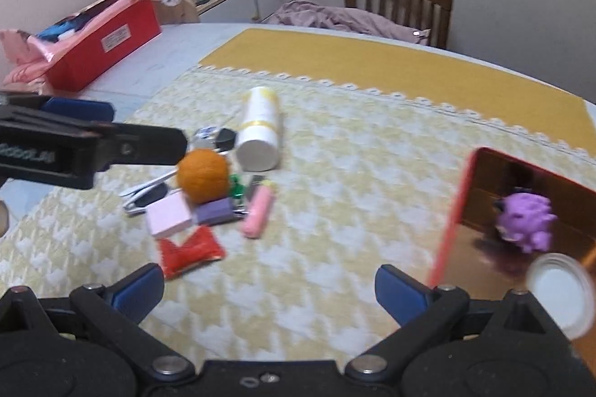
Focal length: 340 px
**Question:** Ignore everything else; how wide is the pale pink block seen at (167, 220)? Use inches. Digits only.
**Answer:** 1.7

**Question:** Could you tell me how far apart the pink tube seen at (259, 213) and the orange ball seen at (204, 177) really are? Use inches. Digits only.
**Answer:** 2.3

